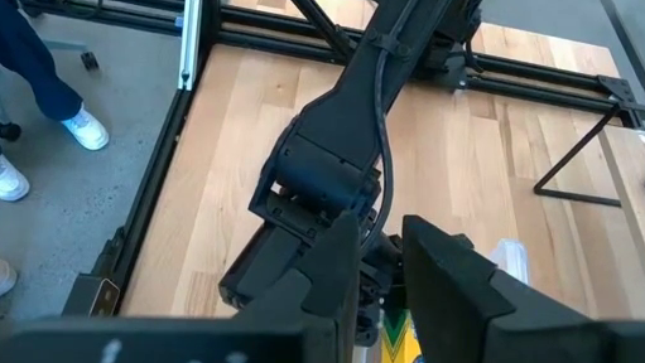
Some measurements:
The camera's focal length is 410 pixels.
**Which is closer: pixel (606, 288), pixel (491, 309)? Tell me briefly.**
Pixel (491, 309) is closer.

**Which of pixel (80, 54) and pixel (282, 182) is at the front, depth-wise? Tell me briefly.**
That's pixel (282, 182).

**Estimate the true distance between pixel (80, 54) and pixel (534, 194). I need it in metres. Tell me briefly.**
~1.80 m

